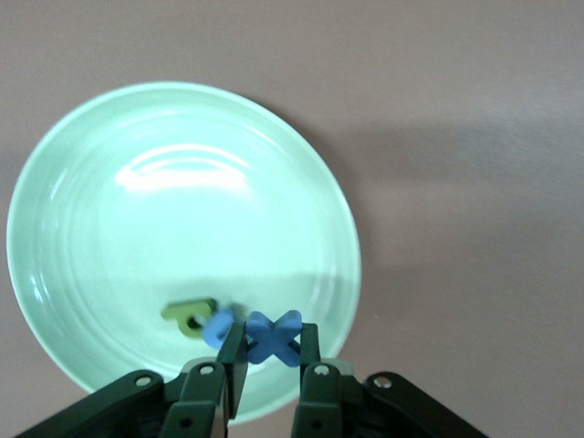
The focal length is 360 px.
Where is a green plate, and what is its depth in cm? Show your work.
Position in the image: (171, 192)
Edge pixels: (7, 253), (347, 204)
Span in pixels = √((347 − 7)² + (253 − 204)²) = 344 px
Physical span ≈ 19.3 cm
Distance = focal length × physical span ÷ span in pixels = 360 × 19.3 ÷ 344 = 20.2 cm
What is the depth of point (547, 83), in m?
0.191
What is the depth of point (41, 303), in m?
0.209
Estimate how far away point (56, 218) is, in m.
0.208
